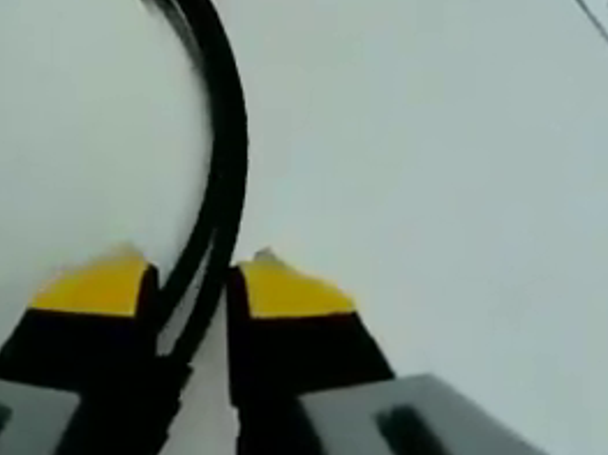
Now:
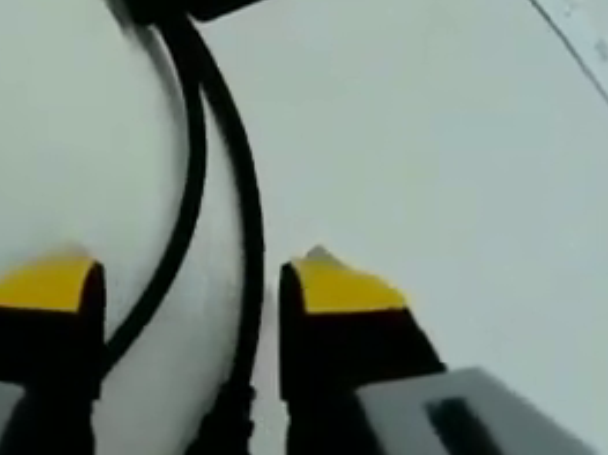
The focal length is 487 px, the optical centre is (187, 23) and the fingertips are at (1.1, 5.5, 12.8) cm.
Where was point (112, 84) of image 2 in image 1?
[136, 56]
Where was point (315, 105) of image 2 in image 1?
[337, 67]
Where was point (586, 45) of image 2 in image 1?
[599, 4]
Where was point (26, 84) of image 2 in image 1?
[52, 59]
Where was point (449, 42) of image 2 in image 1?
[466, 2]
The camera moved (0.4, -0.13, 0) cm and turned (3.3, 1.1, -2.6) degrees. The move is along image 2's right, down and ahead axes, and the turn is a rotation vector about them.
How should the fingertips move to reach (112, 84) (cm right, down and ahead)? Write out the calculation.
In image 1: (136, 56)
Lens distortion: too large to triangulate
Estimated depth ≈ 15.8 cm
Right of the camera = (x - centre x) × depth / focal length = (112 - 187) × 15.8 / 487 = -2.4 cm
Down from the camera = (y - centre y) × depth / focal length = (84 - 23) × 15.8 / 487 = 2.0 cm
From the fingertips = (right, down, depth) - fingertips = (-2.4, 2.0, 15.8) - (1.1, 5.5, 12.8) = (-3.5, -3.5, 3.0) cm
Between the fingers? no
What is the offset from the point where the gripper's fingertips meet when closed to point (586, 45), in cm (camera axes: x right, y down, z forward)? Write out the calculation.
In image 1: (599, 4)
Lens distortion: too large to triangulate
Estimated depth ≈ 23.0 cm
Right of the camera ≈ 25.0 cm
Down from the camera ≈ 1.3 cm
From the fingertips = (right, down, depth) - fingertips = (25.0, 1.3, 23.0) - (1.1, 5.5, 12.8) = (23.9, -4.2, 10.2) cm
Between the fingers? no
